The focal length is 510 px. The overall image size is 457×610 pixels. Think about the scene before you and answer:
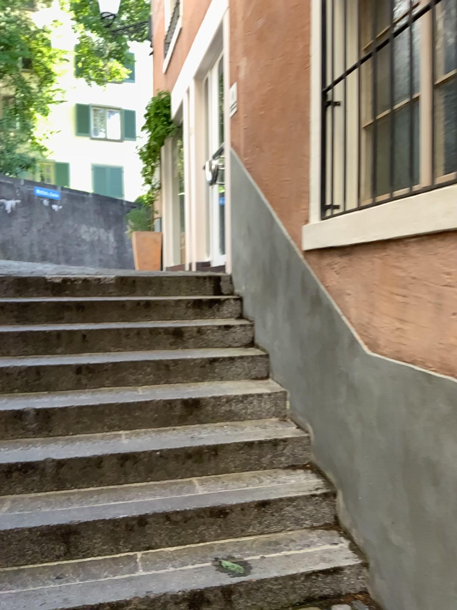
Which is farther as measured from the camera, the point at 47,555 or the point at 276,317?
the point at 276,317

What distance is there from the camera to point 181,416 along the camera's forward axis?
2.73 meters

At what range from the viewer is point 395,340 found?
6.12ft

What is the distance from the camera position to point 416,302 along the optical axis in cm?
174

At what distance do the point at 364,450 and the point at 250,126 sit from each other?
2361mm

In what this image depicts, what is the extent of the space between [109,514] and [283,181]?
1.93 meters

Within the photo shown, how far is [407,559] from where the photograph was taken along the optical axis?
1.78 m

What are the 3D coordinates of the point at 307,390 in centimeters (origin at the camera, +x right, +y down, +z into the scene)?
(40, 45, 266)

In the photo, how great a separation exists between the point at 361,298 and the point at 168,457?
121 cm

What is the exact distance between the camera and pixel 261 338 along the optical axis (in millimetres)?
3336

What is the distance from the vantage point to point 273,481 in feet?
7.81

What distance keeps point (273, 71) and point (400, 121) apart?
123 centimetres

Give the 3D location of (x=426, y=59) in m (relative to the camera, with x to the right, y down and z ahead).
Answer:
(0.70, -0.87, 1.83)

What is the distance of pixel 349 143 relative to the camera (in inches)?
93.2

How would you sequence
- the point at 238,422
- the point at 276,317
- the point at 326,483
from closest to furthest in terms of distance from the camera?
the point at 326,483, the point at 238,422, the point at 276,317

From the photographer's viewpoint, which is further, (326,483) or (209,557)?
(326,483)

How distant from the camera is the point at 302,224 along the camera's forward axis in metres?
2.60

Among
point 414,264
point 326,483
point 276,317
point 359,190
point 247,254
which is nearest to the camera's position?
point 414,264

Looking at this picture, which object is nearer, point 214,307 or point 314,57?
point 314,57

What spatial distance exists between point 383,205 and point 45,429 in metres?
1.90

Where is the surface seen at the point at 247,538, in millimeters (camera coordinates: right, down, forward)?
(78, 1014, 2207)

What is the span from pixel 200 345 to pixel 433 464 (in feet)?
6.09

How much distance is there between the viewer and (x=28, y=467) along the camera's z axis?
2334mm
